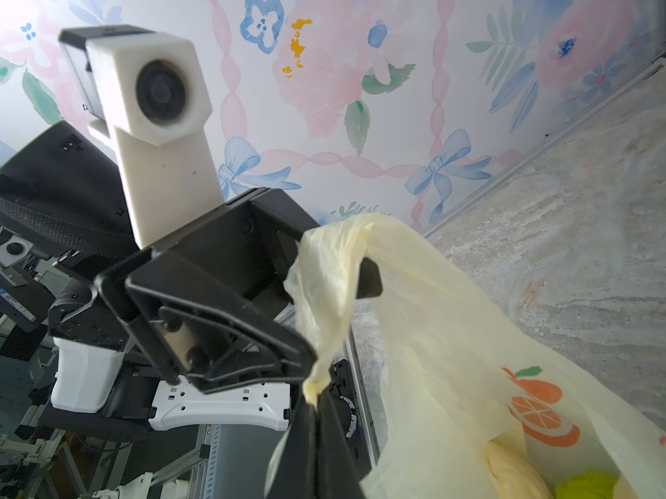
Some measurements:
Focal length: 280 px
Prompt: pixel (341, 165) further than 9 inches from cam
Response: Yep

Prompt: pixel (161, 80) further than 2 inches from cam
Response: Yep

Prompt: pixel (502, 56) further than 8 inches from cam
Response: Yep

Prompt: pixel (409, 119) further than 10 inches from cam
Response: Yep

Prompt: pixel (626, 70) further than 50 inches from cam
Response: Nope

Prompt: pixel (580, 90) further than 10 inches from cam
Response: Yep

